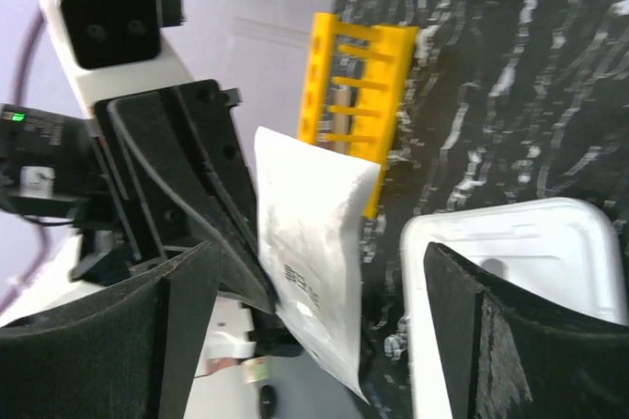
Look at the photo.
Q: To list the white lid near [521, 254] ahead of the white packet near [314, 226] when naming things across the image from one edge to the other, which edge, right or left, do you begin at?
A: right
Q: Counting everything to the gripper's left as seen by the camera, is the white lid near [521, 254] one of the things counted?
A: no
